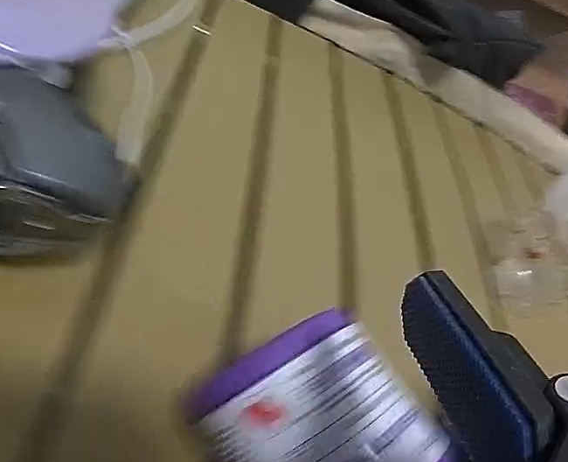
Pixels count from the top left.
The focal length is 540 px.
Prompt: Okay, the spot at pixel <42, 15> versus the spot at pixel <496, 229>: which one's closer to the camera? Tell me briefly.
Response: The nearer one is the spot at pixel <42, 15>.

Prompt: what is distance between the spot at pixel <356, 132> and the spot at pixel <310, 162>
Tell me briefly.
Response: ~2.9 in

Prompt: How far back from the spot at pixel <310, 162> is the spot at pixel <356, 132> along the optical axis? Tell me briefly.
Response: The spot at pixel <356, 132> sits 2.2 in further back.

